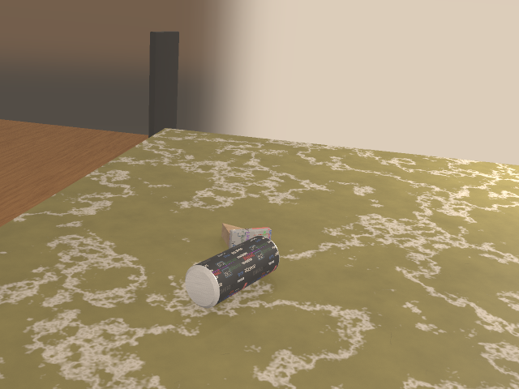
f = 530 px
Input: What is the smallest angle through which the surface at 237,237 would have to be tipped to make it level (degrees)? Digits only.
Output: 89
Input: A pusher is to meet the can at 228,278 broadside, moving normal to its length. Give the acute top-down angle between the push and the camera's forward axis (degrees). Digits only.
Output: 55
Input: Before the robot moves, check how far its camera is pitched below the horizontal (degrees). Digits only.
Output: 18
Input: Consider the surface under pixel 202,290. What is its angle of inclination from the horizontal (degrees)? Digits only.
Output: 90
